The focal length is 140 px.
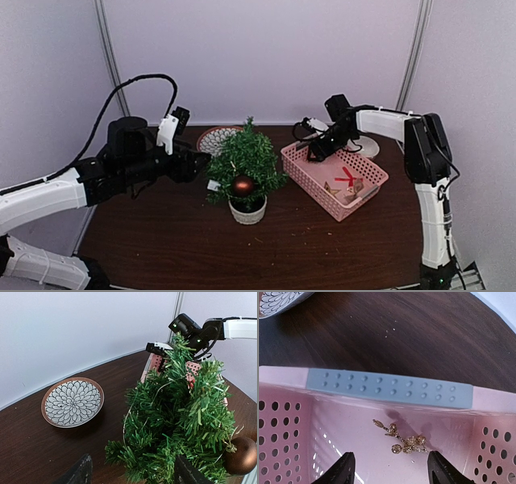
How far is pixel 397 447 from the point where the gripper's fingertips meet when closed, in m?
0.04

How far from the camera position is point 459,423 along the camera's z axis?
12.8 centimetres

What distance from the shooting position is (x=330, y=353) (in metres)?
0.15

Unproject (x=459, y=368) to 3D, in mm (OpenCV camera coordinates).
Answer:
(79, -20, 139)

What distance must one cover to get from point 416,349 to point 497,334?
5.13 inches

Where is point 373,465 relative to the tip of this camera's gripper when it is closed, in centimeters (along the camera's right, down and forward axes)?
(-1.9, 3.0, 3.7)

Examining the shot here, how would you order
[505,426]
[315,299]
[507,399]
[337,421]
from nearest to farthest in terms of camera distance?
1. [507,399]
2. [505,426]
3. [337,421]
4. [315,299]

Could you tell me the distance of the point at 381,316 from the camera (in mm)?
152

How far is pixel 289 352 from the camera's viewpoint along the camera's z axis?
154 millimetres

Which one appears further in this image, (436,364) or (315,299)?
(315,299)

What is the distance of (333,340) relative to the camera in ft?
0.50

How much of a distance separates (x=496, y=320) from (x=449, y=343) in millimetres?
105

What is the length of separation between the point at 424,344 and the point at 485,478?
0.15m

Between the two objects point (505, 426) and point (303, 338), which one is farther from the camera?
point (303, 338)

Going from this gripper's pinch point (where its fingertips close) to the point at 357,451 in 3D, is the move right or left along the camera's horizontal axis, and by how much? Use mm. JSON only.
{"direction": "left", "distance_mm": 35}

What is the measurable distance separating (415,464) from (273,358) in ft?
0.81

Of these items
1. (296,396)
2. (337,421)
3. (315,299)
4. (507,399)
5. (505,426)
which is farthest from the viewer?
(315,299)

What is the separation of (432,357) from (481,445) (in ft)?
0.35

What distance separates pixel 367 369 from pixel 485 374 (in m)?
0.14

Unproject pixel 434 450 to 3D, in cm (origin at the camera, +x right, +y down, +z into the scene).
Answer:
(4.7, 6.6, 12.7)

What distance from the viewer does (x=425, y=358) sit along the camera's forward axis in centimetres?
14.2

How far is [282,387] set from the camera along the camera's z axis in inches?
2.94

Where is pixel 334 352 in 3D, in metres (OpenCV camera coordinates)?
(-0.065, -0.041, 0.149)

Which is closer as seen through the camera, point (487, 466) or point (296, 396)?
point (487, 466)

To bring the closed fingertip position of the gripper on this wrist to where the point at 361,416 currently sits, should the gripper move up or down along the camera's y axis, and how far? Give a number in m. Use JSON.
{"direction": "up", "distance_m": 0.024}

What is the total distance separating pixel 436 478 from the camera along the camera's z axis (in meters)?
0.08

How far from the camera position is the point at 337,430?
13.6 centimetres
